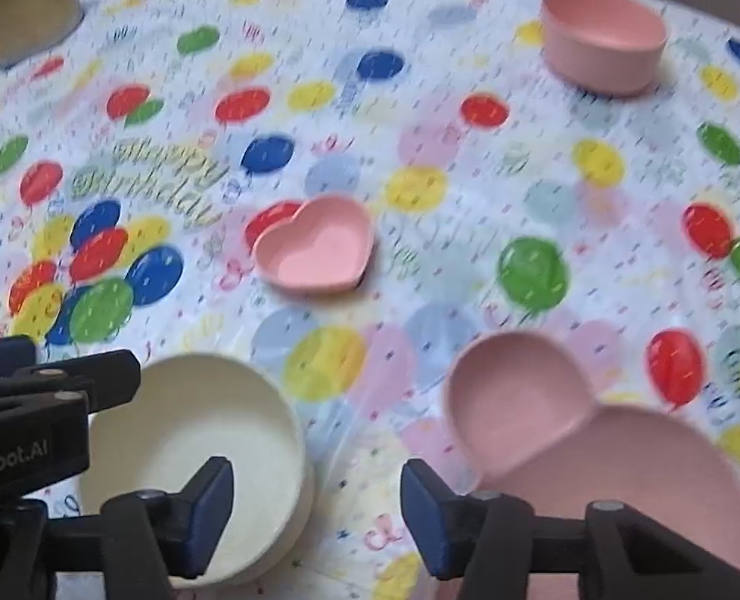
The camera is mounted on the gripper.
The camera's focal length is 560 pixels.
Which lies at the greater depth: the pink divided plate at 587,466 or the point at 498,108? Format: JSON
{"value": "point at 498,108"}
Please verify whether the lens is less than 6 inches from the pink heart-shaped dish. Format: JSON
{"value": false}
How far is the point at 415,412 away from the cream round bowl at 207,439? (in inches) Format: JSON
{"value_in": 4.2}
